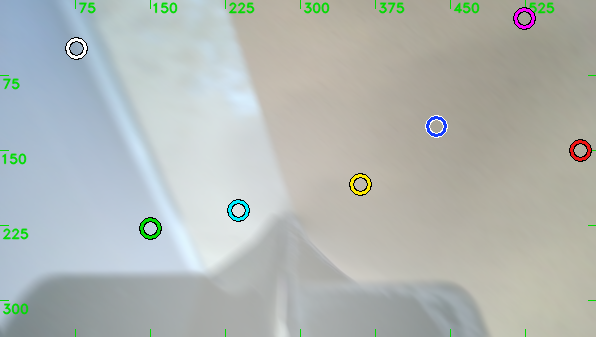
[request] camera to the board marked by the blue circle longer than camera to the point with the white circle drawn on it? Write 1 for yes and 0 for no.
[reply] 0
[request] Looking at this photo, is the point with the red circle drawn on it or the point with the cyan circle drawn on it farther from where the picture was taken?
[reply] The point with the cyan circle drawn on it
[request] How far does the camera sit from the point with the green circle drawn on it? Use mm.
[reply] 174 mm
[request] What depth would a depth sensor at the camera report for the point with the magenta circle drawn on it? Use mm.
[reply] 96 mm
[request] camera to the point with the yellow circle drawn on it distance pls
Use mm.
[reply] 131 mm
